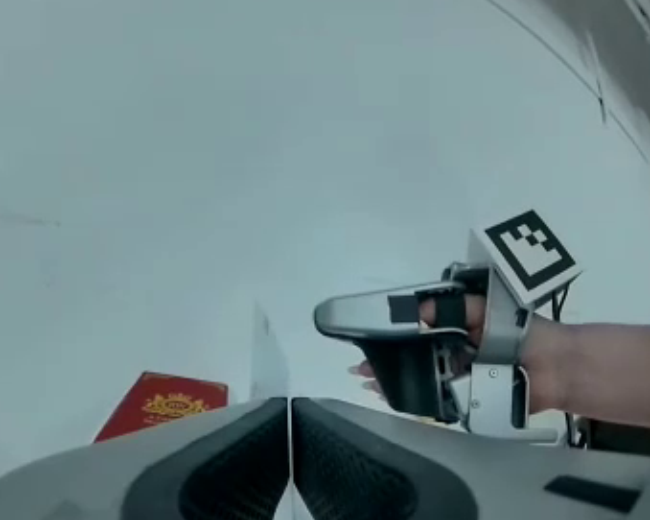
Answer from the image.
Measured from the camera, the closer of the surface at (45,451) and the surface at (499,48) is the surface at (45,451).
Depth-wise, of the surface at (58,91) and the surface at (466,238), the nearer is the surface at (58,91).
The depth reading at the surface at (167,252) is 48.5 centimeters.
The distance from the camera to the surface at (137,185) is 46.1 centimeters.
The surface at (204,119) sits 50.1 centimeters from the camera.
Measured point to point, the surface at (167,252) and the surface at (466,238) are 70.0 centimeters apart.
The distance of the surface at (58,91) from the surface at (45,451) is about 77.7 centimeters.
